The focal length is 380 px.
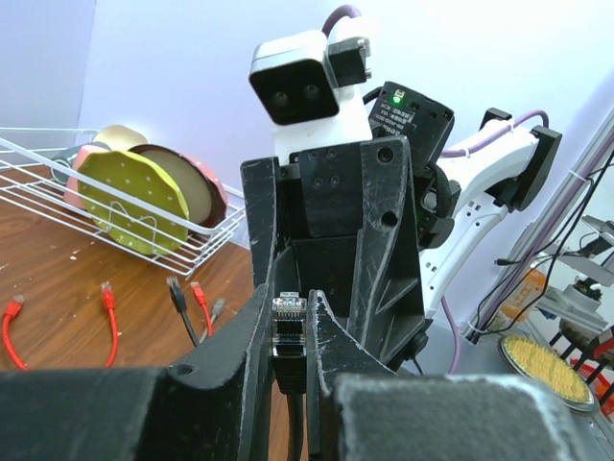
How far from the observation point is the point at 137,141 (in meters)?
0.828

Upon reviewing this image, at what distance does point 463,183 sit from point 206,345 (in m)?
0.349

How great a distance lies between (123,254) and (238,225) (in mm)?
271

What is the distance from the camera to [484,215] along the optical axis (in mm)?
519

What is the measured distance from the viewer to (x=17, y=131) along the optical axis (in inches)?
28.14

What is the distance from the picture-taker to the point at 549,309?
4.363ft

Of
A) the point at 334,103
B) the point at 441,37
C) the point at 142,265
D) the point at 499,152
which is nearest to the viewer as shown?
the point at 334,103

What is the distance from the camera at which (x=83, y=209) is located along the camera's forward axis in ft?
2.121

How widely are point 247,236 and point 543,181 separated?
23.90 inches

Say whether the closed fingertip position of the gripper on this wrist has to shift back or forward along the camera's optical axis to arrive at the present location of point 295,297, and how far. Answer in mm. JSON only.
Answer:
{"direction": "back", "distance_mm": 21}

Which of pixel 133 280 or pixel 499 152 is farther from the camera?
pixel 133 280

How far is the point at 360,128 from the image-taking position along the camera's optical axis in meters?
0.211

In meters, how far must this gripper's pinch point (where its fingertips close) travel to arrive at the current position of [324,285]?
0.076

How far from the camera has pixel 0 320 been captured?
441 mm

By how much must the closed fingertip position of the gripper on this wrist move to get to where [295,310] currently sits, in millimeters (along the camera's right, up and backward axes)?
(2, -1, 26)

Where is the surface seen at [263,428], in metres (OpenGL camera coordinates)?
(-0.013, -0.051, -0.097)

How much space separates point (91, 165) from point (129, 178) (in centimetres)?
5.8

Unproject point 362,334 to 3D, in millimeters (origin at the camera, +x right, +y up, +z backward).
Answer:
(20, -42, -157)

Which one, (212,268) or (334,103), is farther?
(212,268)

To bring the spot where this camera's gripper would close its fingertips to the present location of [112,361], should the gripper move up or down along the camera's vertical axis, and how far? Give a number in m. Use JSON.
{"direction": "down", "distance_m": 0.130}

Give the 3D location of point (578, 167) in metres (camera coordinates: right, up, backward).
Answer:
(0.521, 0.130, -0.728)

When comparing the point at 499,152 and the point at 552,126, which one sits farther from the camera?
the point at 552,126

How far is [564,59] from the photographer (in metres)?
0.681

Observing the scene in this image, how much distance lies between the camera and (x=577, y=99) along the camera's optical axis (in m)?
0.702

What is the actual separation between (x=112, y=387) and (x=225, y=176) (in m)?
0.857

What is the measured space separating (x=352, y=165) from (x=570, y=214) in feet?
2.421

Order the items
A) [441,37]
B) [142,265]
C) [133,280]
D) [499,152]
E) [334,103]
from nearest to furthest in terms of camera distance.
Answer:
1. [334,103]
2. [499,152]
3. [133,280]
4. [142,265]
5. [441,37]
